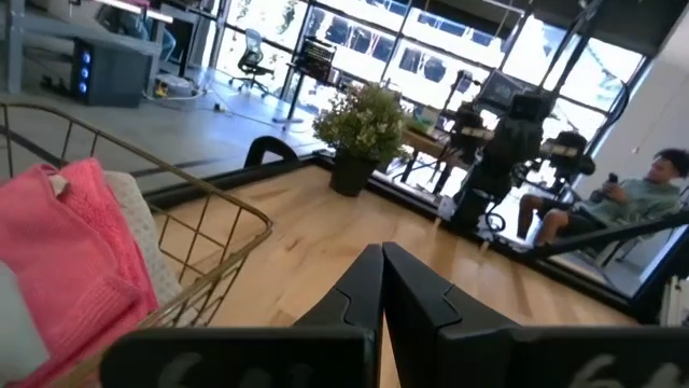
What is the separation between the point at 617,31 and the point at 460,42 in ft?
4.947

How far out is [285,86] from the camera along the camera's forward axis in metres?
4.647

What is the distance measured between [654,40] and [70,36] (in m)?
5.214

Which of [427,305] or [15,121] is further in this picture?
[15,121]

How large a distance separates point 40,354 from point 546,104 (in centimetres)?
64.5

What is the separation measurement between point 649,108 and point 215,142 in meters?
4.244

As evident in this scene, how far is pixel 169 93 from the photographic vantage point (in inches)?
151.45

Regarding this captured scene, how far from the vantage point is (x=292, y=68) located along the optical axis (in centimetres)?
453.2

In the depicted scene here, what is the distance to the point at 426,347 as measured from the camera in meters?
0.063

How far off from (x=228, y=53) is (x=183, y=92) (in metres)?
1.059

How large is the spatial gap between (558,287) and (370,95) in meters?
0.517

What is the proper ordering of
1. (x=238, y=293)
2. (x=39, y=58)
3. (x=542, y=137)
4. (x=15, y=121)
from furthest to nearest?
1. (x=39, y=58)
2. (x=15, y=121)
3. (x=542, y=137)
4. (x=238, y=293)

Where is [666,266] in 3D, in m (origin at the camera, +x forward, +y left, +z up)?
(0.664, -0.614, -0.132)

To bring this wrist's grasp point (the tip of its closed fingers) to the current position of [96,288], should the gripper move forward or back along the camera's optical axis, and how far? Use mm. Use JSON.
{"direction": "forward", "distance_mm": 51}

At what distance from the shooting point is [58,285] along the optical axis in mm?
162

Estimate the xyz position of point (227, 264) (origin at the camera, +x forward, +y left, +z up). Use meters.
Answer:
(0.197, 0.068, -0.038)

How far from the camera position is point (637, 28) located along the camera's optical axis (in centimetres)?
338.5

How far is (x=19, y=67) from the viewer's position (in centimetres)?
256.4

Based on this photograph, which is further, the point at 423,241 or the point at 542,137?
the point at 423,241

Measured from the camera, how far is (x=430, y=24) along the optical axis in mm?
4057

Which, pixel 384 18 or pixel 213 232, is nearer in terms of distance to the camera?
pixel 213 232

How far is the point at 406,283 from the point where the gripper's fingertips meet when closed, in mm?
33

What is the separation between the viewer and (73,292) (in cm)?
15.9

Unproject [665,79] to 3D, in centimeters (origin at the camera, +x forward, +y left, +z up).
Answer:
(334.6, -308.0, 114.8)

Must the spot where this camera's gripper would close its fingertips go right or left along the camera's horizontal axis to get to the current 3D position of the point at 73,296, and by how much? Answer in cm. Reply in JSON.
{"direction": "left", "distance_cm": 13.5}

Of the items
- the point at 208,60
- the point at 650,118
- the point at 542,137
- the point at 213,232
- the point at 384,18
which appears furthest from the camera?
the point at 208,60

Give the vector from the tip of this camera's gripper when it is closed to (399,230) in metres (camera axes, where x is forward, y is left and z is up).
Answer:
(0.533, -0.086, -0.040)
